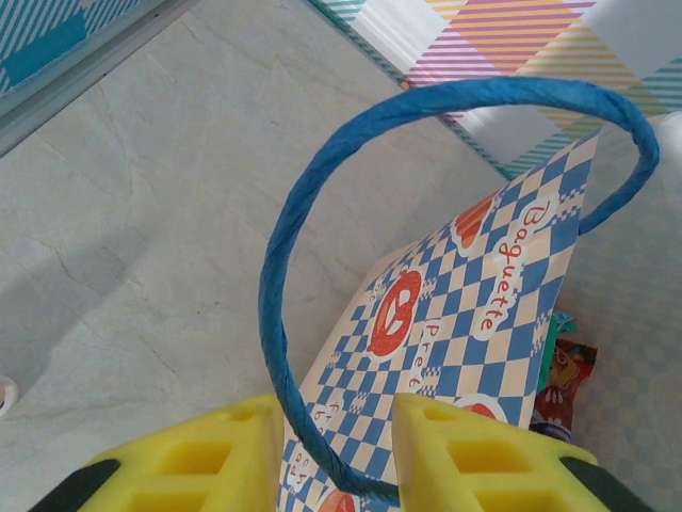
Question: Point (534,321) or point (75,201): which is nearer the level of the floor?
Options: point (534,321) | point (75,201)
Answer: point (75,201)

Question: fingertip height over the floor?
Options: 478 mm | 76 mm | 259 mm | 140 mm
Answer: 259 mm

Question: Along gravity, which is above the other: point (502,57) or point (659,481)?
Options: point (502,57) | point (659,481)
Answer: point (659,481)

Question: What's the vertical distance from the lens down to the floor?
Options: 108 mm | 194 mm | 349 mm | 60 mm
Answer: 349 mm

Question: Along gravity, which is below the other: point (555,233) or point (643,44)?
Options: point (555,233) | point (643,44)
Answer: point (643,44)

